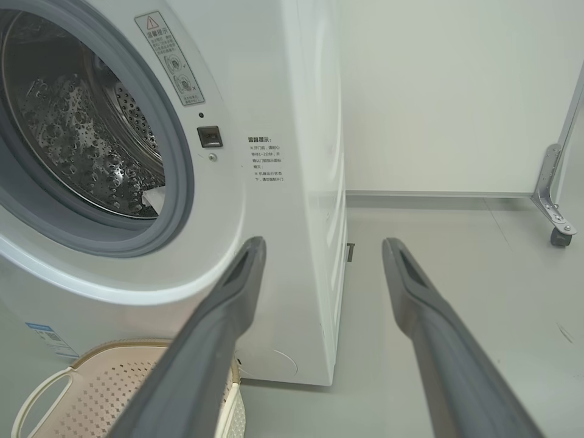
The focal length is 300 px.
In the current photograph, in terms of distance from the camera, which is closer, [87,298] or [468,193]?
[87,298]

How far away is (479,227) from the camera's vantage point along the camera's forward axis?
2.728ft

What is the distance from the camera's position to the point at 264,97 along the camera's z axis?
24.7cm

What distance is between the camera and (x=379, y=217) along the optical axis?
3.067 feet

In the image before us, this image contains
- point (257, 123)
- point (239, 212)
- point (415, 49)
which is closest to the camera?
point (257, 123)

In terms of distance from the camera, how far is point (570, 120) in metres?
0.681

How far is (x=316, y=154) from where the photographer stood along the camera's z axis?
0.323 metres

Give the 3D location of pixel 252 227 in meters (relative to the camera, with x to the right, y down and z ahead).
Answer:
(-0.043, 0.009, 0.327)

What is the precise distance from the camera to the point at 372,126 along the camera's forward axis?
2.672 feet

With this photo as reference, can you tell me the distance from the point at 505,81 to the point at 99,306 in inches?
37.28

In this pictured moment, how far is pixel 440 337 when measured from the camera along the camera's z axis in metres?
0.068

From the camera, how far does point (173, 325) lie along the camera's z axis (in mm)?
464

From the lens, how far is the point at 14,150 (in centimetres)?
42.3

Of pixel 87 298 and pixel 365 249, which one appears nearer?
pixel 87 298

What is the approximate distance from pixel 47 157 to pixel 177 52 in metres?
0.362

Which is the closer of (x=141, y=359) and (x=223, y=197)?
(x=223, y=197)

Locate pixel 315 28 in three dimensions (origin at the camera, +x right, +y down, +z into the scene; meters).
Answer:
(0.024, -0.197, 0.305)

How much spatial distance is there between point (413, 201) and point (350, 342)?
22.76 inches

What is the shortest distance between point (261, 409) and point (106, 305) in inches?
11.76

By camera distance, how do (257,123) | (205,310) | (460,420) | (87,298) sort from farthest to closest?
(87,298) > (257,123) > (205,310) > (460,420)

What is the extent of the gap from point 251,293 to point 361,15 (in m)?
0.775

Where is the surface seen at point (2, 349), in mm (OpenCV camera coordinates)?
(-655, 296, 689)

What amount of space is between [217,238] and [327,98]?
230mm
